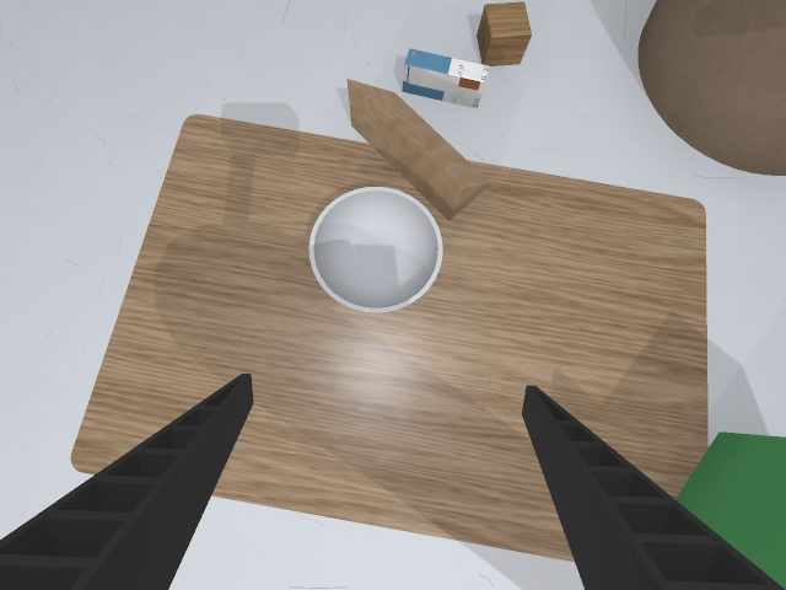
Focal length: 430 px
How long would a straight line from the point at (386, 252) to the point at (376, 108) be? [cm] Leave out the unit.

9

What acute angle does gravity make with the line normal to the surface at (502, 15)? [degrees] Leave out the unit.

0

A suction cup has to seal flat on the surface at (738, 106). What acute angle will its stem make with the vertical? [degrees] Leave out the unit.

82

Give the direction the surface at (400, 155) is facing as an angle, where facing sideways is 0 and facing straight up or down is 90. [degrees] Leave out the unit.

0

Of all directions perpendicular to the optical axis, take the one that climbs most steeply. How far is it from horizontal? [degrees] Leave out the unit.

14

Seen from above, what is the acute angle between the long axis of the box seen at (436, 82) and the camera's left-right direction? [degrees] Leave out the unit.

13

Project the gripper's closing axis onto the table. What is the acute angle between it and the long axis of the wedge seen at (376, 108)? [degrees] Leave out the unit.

45

